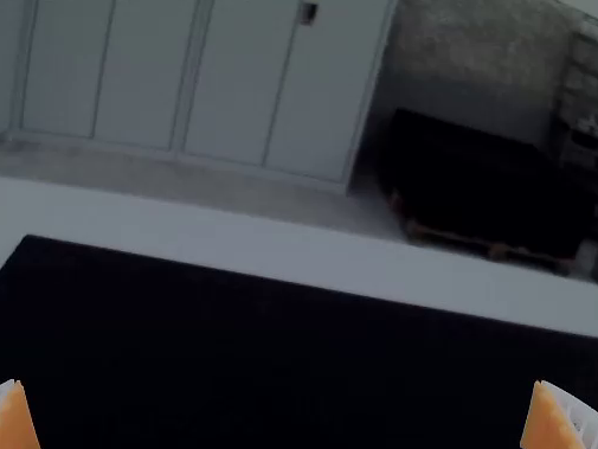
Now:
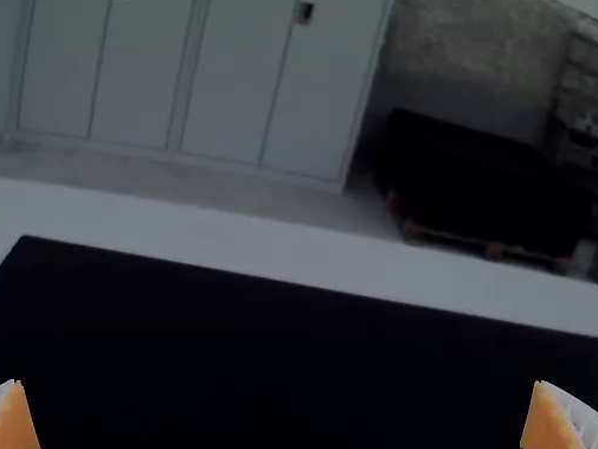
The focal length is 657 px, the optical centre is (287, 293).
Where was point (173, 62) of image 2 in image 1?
[176, 62]
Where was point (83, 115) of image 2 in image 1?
[86, 115]
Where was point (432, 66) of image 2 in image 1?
[436, 67]
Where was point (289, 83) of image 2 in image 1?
[292, 83]
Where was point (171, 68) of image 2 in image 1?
[174, 68]
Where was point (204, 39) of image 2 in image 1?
[207, 39]
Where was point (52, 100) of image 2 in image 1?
[55, 100]
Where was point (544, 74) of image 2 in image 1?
[547, 74]
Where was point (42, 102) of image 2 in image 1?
[45, 102]
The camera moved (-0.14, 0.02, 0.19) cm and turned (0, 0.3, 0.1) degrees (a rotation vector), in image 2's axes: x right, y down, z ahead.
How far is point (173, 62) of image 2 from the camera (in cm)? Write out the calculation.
In image 1: (176, 62)
Lens distortion: too large to triangulate
Depth by eye ≈ 328.9 cm
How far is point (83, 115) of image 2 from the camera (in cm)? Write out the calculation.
In image 1: (86, 115)
Lens distortion: too large to triangulate
Depth by eye ≈ 340.5 cm
